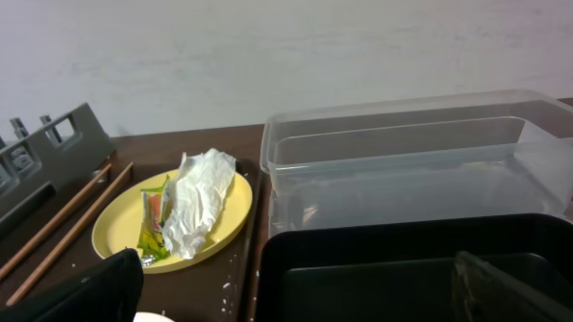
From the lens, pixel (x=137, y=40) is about 55.1 centimeters away.
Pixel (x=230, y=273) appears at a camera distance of 30.4 centimeters.
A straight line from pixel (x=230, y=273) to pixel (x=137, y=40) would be 45.5 centimeters long.
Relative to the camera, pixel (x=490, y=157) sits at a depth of 26.2 centimeters.
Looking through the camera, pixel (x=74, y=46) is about 56.0 centimeters away.
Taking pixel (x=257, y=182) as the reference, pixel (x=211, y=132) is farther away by 18.8 centimeters.
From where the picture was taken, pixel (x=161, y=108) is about 60.8 centimeters away.
